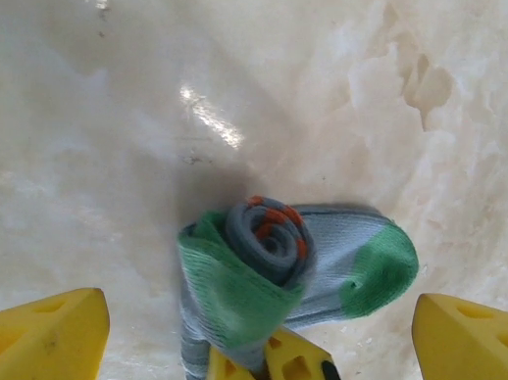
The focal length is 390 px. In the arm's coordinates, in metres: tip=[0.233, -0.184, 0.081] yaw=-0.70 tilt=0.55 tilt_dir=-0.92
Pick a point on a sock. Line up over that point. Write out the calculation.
Sock: at (251, 260)
Going straight down, the gripper lands at: (165, 176)
Error right in the picture ≈ 0.014 m
Error up in the picture ≈ -0.017 m
Picture right, in the arm's axes = (cos(yaw), sin(yaw)) = (cos(-0.70), sin(-0.70)) = (0.765, -0.644)
Picture up, in the arm's axes = (-sin(yaw), cos(yaw)) = (0.644, 0.765)
Move = error right × picture right + error up × picture up = 0.014 × (0.765, -0.644) + (-0.017) × (0.644, 0.765) = (0.000, -0.022) m
Goal = tip + move = (0.233, -0.184) + (0.000, -0.022) = (0.233, -0.206) m
Distance to move = √(0.000² + (-0.022)²) = 0.022 m
Lined up to begin with (within 0.02 m)? 0.022 ≥ 0.02, so no
